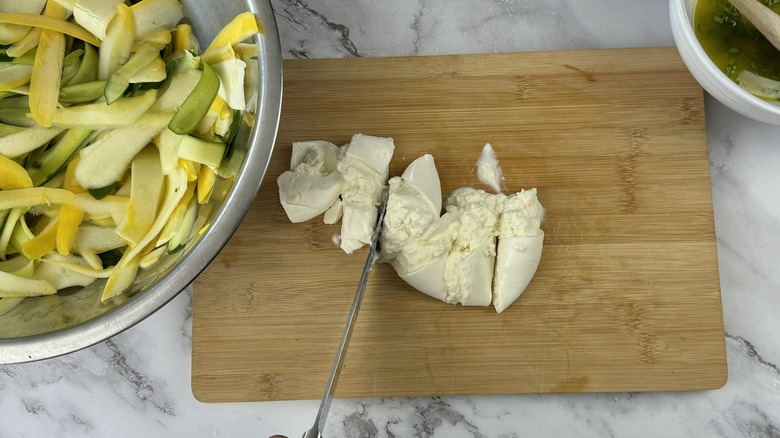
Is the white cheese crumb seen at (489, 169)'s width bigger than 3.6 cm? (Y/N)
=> N
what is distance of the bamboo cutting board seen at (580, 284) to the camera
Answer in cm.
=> 68.3
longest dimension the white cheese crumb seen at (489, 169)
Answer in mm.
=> 36
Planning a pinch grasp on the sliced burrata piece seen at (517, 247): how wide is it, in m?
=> 0.030
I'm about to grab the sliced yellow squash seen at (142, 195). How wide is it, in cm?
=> 1.9
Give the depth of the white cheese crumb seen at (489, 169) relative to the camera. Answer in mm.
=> 688
